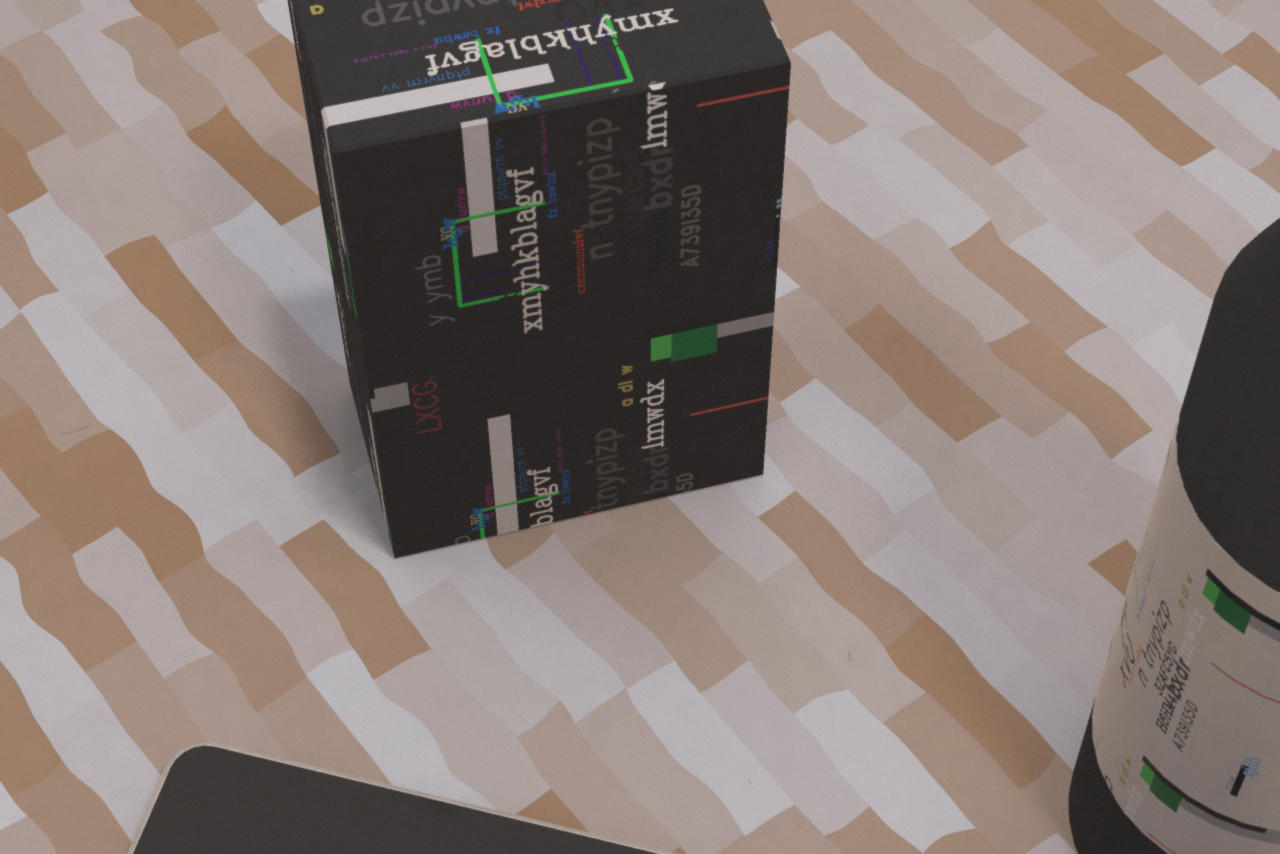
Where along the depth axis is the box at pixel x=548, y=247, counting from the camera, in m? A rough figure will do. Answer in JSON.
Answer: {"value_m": 0.55}
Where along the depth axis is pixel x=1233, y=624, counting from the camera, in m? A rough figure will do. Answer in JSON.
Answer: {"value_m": 0.46}
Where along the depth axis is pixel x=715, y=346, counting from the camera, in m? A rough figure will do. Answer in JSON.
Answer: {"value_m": 0.60}
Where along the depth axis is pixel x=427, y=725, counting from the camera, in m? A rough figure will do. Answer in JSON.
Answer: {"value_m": 0.60}
